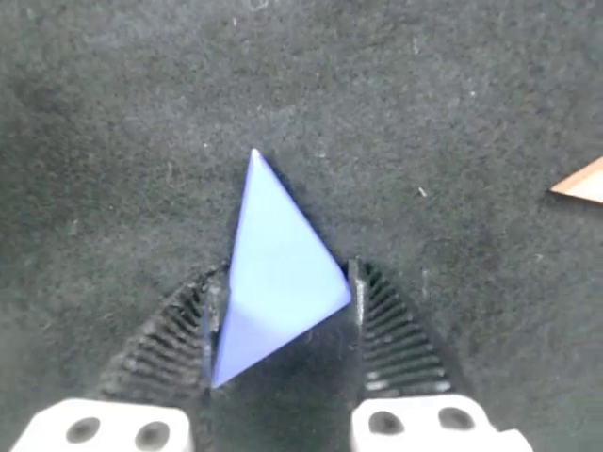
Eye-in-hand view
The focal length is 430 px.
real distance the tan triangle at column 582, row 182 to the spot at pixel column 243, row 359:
10.8 cm
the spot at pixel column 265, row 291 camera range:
11.1 cm
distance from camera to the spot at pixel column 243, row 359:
11.6 cm
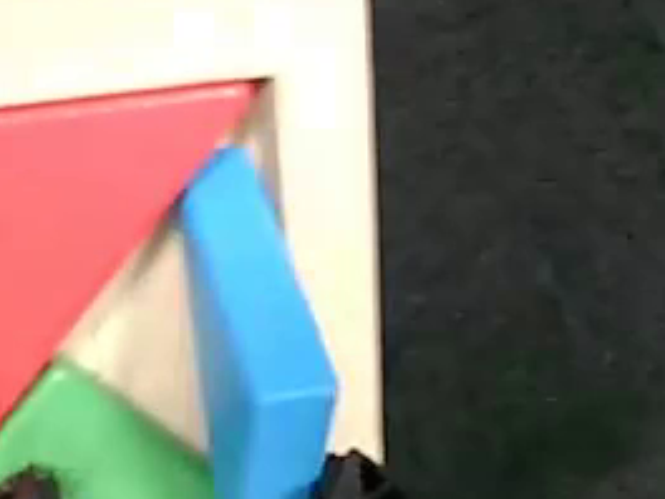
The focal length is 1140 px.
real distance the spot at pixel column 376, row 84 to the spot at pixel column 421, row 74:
0.6 cm
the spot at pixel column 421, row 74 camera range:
14.0 cm
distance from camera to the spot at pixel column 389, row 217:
14.2 cm
